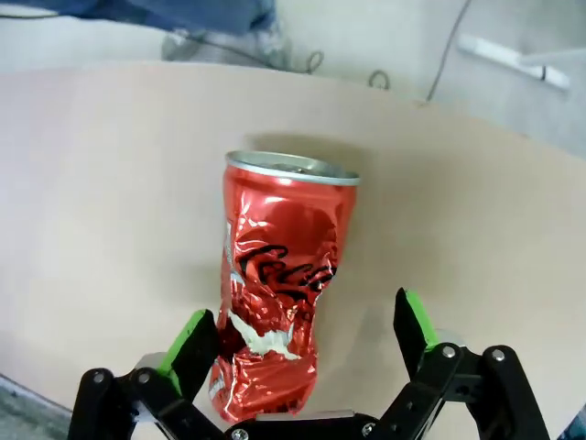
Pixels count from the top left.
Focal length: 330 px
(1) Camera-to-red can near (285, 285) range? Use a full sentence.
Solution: In camera coordinates, the red can near (285, 285) has a depth of 122 mm.
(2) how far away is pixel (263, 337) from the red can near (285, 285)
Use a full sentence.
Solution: The real-world distance between the red can near (285, 285) and pixel (263, 337) is approximately 24 mm.
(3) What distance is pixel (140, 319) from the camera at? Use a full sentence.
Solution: From the look of it, pixel (140, 319) is 187 mm from the camera.
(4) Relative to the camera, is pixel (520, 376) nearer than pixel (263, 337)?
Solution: yes
